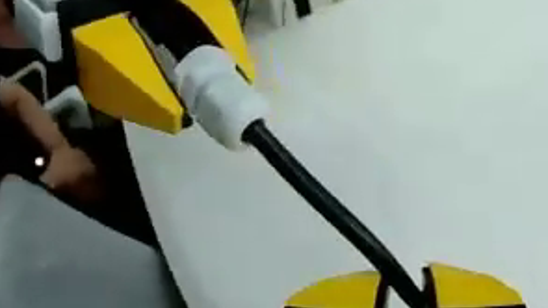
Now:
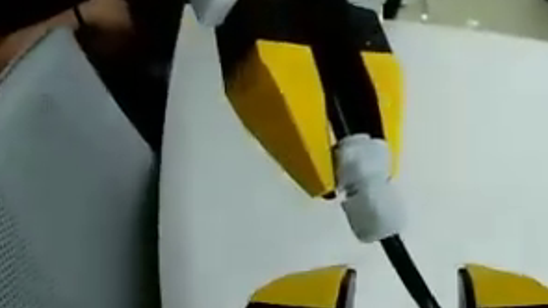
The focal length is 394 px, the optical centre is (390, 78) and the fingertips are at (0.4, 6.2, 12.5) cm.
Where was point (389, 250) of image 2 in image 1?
[260, 146]
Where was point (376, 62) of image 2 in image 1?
out of view
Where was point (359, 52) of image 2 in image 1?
out of view
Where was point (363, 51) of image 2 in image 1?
out of view
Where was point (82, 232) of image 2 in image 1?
out of view
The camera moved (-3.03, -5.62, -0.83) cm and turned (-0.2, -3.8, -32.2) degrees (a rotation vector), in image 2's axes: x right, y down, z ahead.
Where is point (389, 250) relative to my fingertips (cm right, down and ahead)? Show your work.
In image 1: (260, 146)
Lens distortion: large, but it has little effect on this depth
Without the rotation = (260, 146) rotated by (0.2, 3.8, 32.2) degrees = (272, 72)
Parallax in y = 72 - 250 = -178 px
Pixels from centre = 72 - 78 = -6 px
Depth = (focal length * move down - pixels from centre * move ahead) / parallax = (394 * (-5.62) - (-6) * (-0.83)) / (-178) = (-2214.28 - 4.98) / (-178) = -2219.26 / (-178) = 12.5 cm
Right of the camera ~ 0.0 cm
Down from the camera ~ 5.8 cm
Offset = (right, down, depth) - fingertips = (0.0, 5.8, 12.5) - (0.4, 6.2, 12.5) = (-0.4, -0.4, 0.0) cm
Between the fingers? yes
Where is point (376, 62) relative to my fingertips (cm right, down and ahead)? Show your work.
In image 1: out of view, so can't triangulate
Estimated depth ~ 14.9 cm
Right of the camera = (x - centre x) * depth / focal length = (376 - 390) * 14.9 / 394 = -0.5 cm
Down from the camera = (y - centre y) * depth / focal length = (62 - 78) * 14.9 / 394 = -0.6 cm
Offset = (right, down, depth) - fingertips = (-0.5, -0.6, 14.9) - (0.4, 6.2, 12.5) = (-0.9, -6.8, 2.4) cm
Between the fingers? no
